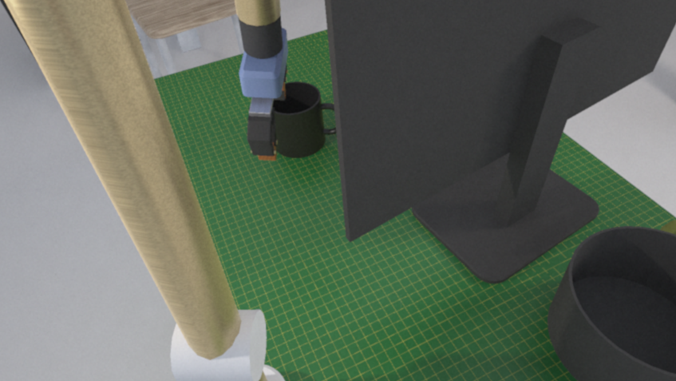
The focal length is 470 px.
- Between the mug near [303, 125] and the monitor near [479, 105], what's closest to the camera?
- The monitor.
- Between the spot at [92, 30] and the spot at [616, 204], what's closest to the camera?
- The spot at [92, 30].
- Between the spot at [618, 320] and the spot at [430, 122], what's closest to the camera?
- The spot at [430, 122].
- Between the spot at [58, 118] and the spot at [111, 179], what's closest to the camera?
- The spot at [111, 179].
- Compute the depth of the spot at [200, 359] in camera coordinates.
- 35.7 cm.
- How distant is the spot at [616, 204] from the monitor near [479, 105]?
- 33.3 cm.
